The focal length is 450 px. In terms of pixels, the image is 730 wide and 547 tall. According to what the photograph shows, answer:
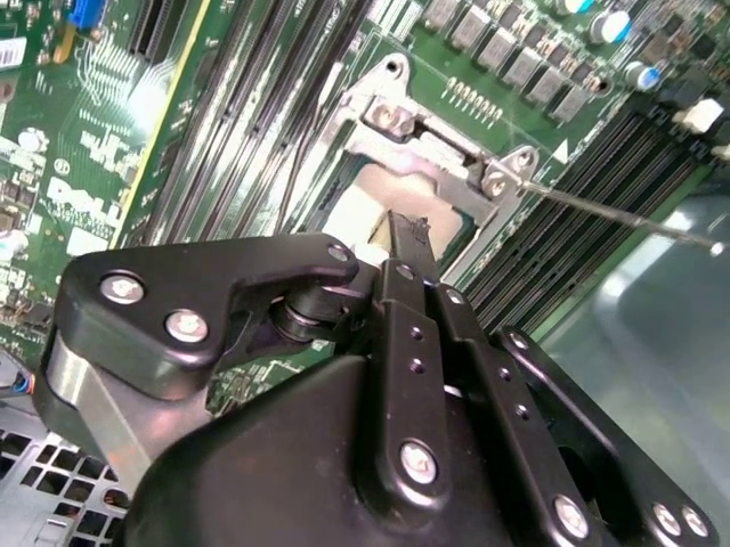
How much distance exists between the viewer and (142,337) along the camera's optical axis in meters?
0.063

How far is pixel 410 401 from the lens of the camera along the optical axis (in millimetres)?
73

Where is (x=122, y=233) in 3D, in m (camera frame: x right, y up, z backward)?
(-0.074, 0.012, -0.138)

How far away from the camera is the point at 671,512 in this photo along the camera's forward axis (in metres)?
0.082

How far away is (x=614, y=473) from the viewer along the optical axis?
89mm

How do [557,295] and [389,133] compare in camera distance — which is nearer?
[389,133]

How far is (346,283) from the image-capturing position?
11.3 centimetres

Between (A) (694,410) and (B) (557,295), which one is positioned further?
(B) (557,295)

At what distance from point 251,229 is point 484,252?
0.296 feet

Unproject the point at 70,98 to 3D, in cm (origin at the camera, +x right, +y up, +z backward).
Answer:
(-9.6, 5.6, -14.6)

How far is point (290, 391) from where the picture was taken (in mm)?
73

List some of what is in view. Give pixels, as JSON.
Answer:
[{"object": "thin wire lever", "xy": [616, 218]}]

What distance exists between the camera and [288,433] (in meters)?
0.064

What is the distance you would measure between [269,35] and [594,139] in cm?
11.4

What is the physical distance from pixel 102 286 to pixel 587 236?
0.542ft

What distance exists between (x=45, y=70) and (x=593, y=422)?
0.608 feet

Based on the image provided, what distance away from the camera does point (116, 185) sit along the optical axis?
0.161 m

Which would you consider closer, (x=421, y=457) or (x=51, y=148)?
(x=421, y=457)
